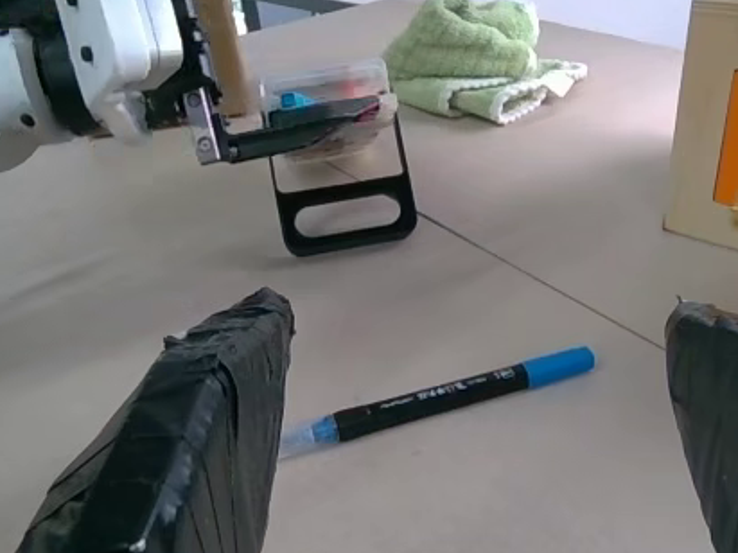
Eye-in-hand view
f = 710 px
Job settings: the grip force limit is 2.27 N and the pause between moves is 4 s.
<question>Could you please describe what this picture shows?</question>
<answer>A robot's dark, tape-wrapped gripper jaws frame a pale tabletop with a black and blue pen lying on it, while another robot arm, a clear container with a black frame, a green towel and a pale wooden object are seen farther back.</answer>
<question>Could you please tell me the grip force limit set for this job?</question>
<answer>The grip force limit is 2.27 N.</answer>
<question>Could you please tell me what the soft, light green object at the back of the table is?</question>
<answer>A folded towel</answer>
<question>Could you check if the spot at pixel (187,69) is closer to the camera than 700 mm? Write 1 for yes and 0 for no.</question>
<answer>1</answer>
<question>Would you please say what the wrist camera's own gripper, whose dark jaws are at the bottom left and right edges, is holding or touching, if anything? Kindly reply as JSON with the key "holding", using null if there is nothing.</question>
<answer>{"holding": null}</answer>
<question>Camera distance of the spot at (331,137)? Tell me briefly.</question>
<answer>Maybe 382 mm.</answer>
